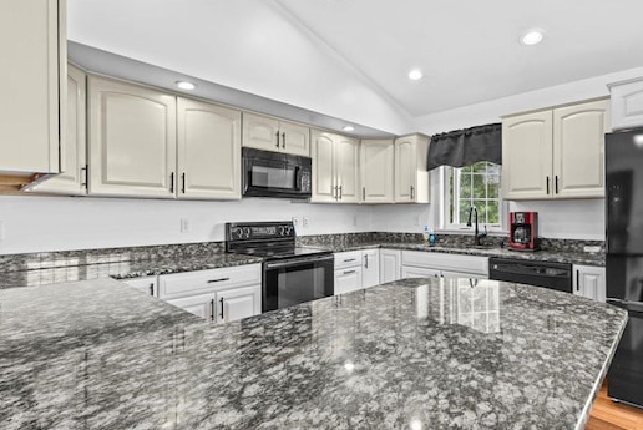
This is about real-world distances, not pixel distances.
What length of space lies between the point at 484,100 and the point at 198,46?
2.84 metres

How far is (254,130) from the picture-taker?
320 centimetres

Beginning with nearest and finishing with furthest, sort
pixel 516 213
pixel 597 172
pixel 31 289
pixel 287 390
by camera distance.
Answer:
pixel 287 390
pixel 31 289
pixel 597 172
pixel 516 213

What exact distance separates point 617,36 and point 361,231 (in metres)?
3.11

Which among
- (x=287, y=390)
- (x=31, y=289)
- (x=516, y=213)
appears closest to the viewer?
(x=287, y=390)

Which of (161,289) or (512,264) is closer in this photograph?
(161,289)

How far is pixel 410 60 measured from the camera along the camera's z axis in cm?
339

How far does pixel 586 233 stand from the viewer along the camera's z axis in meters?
3.02

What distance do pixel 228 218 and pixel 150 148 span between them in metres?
0.99

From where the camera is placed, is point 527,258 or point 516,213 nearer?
point 527,258

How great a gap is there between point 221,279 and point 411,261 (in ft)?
6.49

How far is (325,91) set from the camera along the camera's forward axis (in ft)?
11.0

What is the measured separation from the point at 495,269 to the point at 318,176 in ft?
6.24

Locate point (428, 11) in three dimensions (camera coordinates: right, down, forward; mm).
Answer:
(840, -1586, 2781)

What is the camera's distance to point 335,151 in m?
3.92

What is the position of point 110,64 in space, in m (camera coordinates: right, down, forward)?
(-1.28, -0.92, 2.31)

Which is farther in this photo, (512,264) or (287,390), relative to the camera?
(512,264)

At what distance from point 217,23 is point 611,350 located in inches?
112

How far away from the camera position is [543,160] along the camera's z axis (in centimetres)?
296

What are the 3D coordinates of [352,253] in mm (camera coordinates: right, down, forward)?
(325, 399, 3681)

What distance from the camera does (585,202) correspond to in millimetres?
3028

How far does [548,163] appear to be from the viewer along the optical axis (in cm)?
293

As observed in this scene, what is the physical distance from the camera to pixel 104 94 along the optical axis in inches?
96.8
